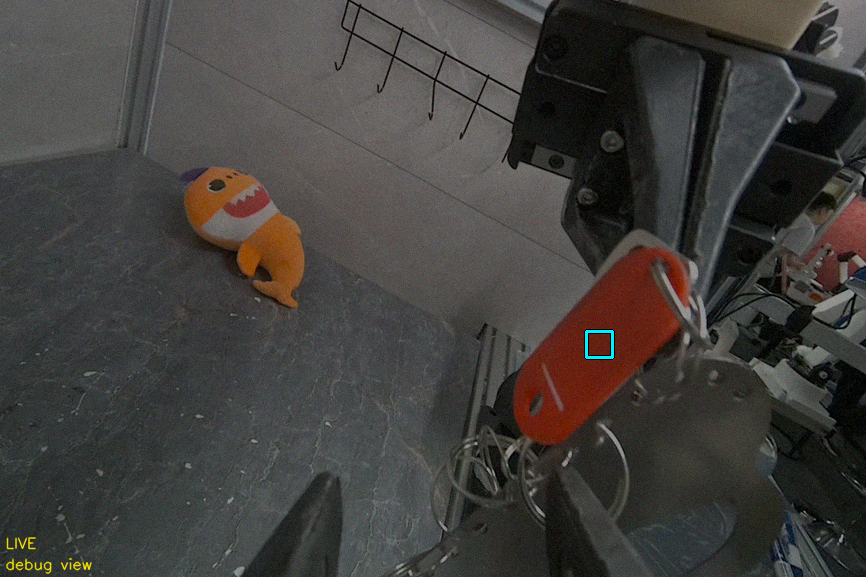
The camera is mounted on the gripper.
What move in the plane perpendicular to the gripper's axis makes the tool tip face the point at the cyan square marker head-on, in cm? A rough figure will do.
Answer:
right: 3 centimetres; up: 3 centimetres
